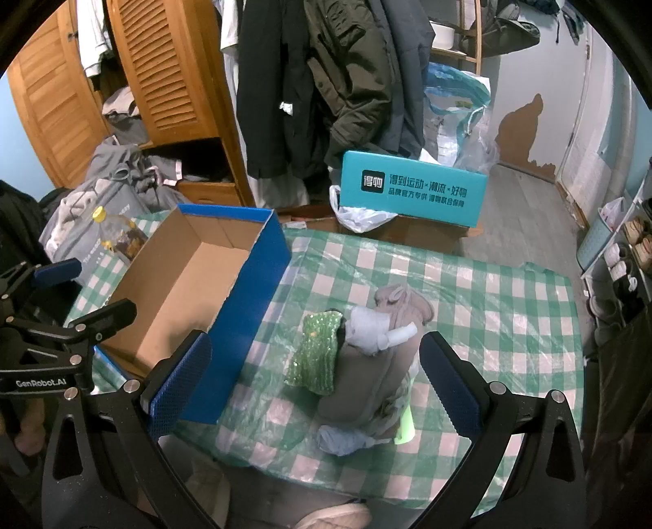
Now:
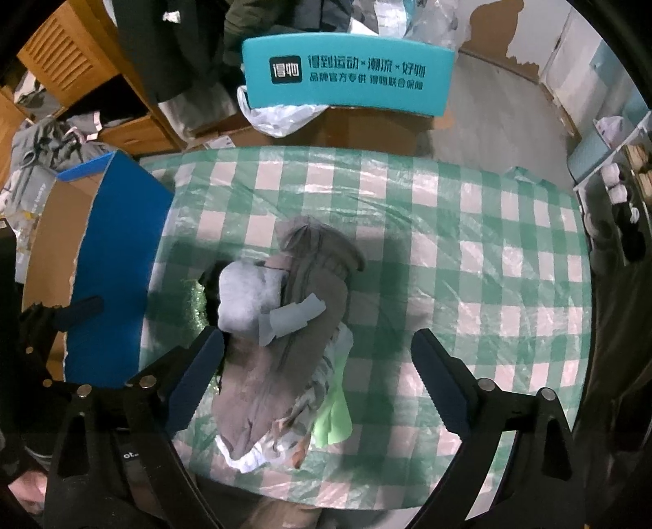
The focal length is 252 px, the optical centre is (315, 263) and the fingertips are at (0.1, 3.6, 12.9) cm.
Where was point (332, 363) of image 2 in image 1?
[410, 378]
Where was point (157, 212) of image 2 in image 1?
[281, 265]
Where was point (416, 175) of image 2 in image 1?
[459, 268]
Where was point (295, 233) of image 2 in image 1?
[397, 292]
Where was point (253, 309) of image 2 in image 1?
[375, 330]
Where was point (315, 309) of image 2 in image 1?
[413, 331]
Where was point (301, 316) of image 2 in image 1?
[406, 335]
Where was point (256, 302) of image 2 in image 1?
[377, 327]
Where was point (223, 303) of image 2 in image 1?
[354, 326]
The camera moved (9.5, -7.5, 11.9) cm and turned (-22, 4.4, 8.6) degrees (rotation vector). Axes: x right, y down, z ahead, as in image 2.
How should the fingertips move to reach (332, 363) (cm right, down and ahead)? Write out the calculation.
Match in image 1: (410, 378)
Lens distortion: too large to triangulate
Depth by eye ≈ 20.3 cm
Right of the camera ≈ 1.5 cm
Down from the camera ≈ 8.6 cm
Offset = (right, down, depth) − fingertips = (1.5, 8.6, 20.3) − (0.1, 3.6, 12.9) = (1.4, 5.0, 7.4) cm
Between the fingers? no
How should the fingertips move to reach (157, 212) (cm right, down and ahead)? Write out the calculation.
Match in image 1: (281, 265)
Lens distortion: too large to triangulate
Depth by eye ≈ 25.8 cm
Right of the camera ≈ -19.3 cm
Down from the camera ≈ -6.1 cm
Offset = (right, down, depth) − fingertips = (-19.3, -6.1, 25.8) − (0.1, 3.6, 12.9) = (-19.4, -9.7, 12.9) cm
Between the fingers? no
